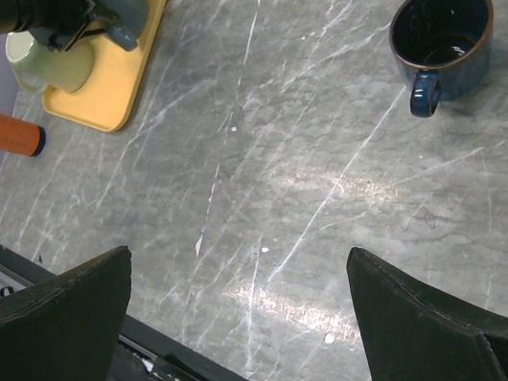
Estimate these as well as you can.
Relative to the fingertips, is the mug at (442, 27) or the handle at (427, 87) nearer? the handle
